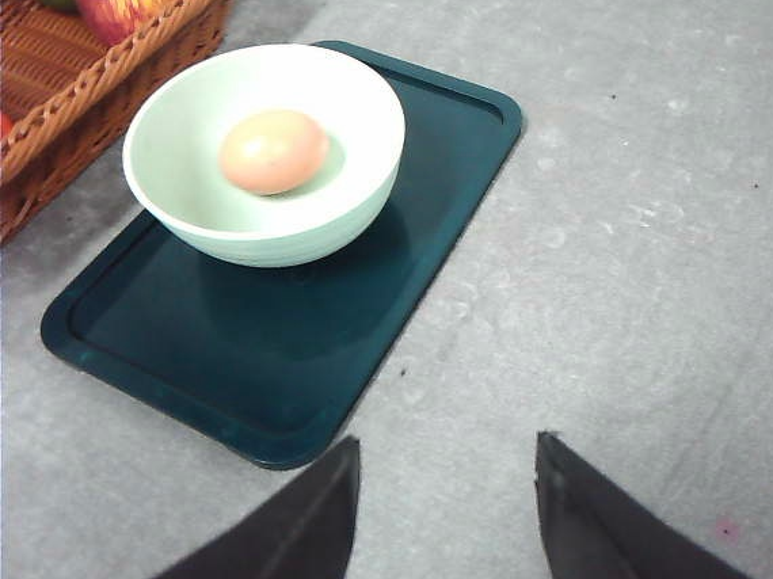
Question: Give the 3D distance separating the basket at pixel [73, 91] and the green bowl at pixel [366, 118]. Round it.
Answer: I get 0.15 m.

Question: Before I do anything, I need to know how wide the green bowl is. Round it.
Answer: 0.13 m or so.

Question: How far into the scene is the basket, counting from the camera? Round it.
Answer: Looks like 0.32 m.

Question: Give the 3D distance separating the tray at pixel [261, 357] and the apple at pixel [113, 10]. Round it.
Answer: 0.23 m

